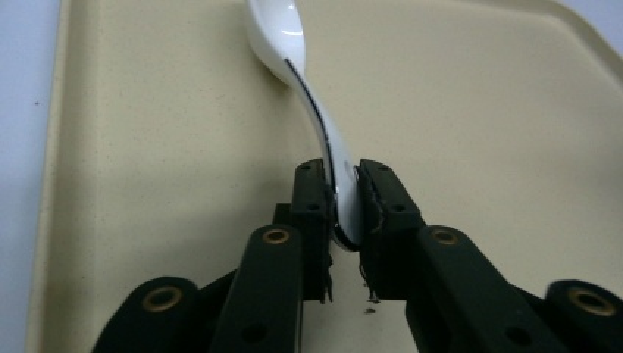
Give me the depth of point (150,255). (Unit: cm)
9.7 cm.

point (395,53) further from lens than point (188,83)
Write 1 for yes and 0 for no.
1

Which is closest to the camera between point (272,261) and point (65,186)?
Point (272,261).

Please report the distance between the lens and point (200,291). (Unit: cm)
6.4 cm.

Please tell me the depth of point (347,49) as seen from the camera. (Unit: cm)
17.7 cm.

